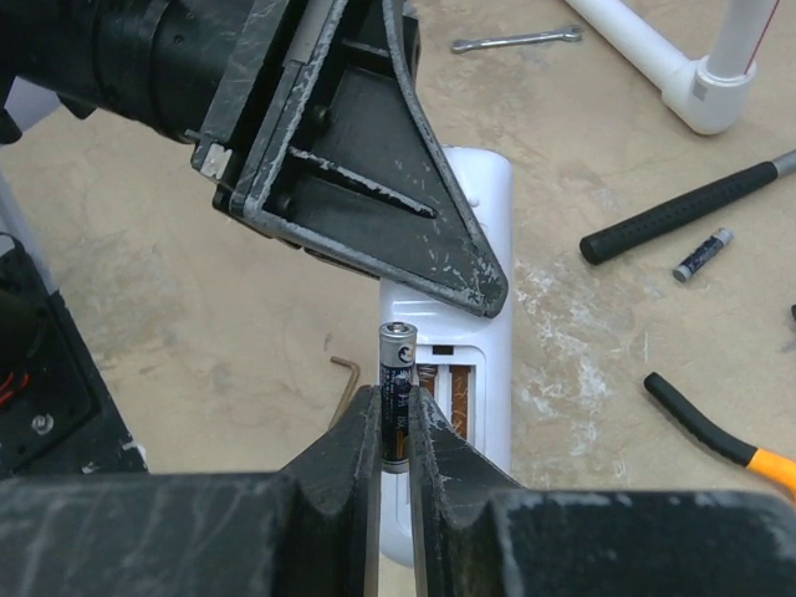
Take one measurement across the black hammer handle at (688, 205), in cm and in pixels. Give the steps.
Actual size ≈ 13.0 cm
Edges: (582, 254), (775, 167)
Apparent size = √((775 - 582)² + (254 - 167)²) = 212 px
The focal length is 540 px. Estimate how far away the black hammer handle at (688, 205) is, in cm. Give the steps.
Depth = focal length × actual size / apparent size = 540 × 13.0 / 212 = 33.1 cm
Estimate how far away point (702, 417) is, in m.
0.27
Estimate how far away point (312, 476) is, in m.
0.08
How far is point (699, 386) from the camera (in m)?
0.30
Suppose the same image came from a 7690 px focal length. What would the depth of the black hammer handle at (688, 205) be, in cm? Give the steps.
Depth = focal length × actual size / apparent size = 7690 × 13.0 / 212 = 471.6 cm
